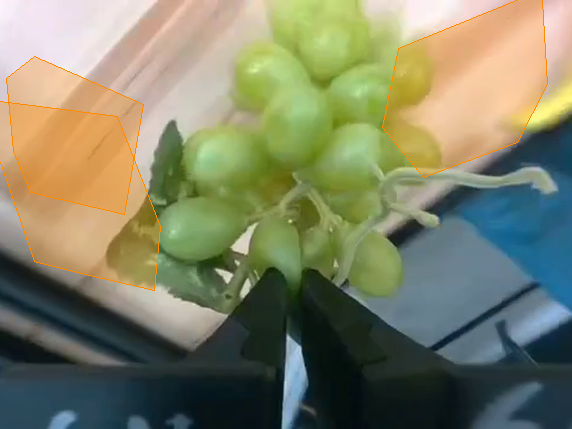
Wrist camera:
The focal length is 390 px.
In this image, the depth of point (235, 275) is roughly 12.5 centimetres.
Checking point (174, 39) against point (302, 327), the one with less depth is point (302, 327).
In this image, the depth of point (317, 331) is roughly 8.0 centimetres.
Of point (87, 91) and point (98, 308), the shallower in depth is point (87, 91).
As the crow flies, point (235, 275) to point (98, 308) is 21.2 centimetres.
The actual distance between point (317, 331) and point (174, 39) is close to 17.3 centimetres.
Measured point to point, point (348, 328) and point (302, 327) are 2.4 centimetres apart.
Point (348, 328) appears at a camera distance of 7.0 centimetres.
